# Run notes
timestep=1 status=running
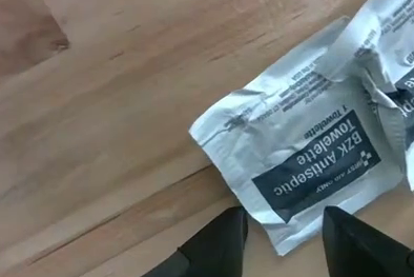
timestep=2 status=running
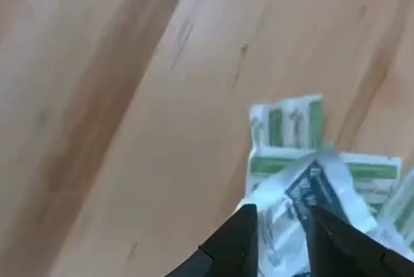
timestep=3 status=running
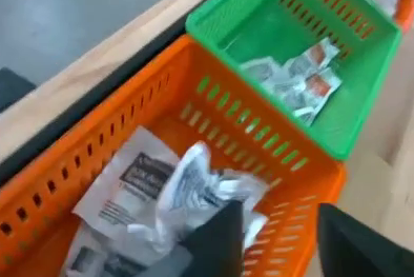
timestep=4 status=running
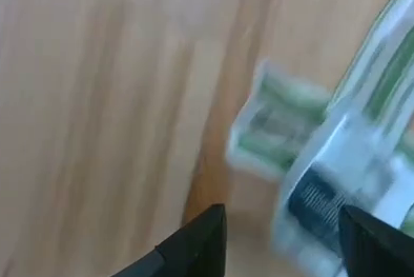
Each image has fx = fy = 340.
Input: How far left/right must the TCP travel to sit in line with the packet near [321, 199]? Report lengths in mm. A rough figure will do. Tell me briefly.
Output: 12 millimetres right, more or less.
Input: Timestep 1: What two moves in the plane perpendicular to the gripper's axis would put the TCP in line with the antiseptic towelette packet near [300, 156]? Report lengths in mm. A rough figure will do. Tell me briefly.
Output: Approximately 2 millimetres right and 25 millimetres up.
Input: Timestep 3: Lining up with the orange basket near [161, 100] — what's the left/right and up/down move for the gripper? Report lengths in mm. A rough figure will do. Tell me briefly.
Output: 61 millimetres left and 25 millimetres up, roughly.
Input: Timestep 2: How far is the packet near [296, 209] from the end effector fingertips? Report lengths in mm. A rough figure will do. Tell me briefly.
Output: roughly 36 millimetres
